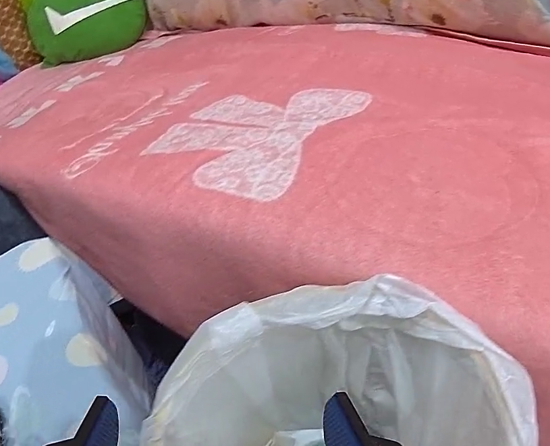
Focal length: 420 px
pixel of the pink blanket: (387, 226)
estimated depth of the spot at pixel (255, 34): 35.4 inches
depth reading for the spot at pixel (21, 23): 38.5 inches
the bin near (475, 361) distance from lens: 10.3 inches
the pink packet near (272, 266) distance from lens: Can't see any pink packet
